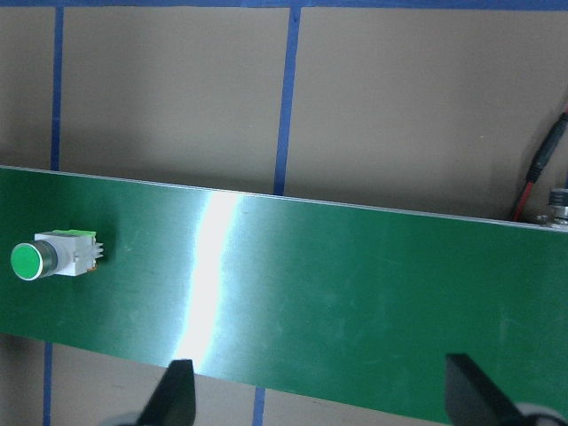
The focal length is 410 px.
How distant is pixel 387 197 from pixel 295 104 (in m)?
0.12

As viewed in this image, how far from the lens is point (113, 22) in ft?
1.30

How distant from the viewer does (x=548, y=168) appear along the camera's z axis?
0.33m

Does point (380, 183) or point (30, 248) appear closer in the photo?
point (30, 248)

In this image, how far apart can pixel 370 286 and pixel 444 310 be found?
0.05 m

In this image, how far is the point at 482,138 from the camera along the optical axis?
0.34m

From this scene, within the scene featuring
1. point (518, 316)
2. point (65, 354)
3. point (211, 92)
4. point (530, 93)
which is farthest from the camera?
point (65, 354)

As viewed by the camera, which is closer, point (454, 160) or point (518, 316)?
point (518, 316)

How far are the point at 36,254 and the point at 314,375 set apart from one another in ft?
0.73

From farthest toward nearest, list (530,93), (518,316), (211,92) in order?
(211,92)
(530,93)
(518,316)

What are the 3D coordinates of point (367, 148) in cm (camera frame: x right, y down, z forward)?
(7.0, -5.6, 36.0)

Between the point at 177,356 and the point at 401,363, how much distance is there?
6.92 inches

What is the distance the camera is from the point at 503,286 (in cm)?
28.1

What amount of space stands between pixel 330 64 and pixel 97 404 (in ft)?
1.38

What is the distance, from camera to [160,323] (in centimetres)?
33.4

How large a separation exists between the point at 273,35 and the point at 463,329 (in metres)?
0.29

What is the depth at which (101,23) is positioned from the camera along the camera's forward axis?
39.8cm

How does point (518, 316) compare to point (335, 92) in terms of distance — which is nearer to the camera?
point (518, 316)

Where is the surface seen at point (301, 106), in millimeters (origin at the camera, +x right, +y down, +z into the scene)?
(12, -95, 368)

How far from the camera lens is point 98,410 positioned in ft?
1.43

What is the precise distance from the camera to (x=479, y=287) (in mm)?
285

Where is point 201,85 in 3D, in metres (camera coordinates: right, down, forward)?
(-0.080, -0.119, 0.384)

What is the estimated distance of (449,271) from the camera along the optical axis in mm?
288
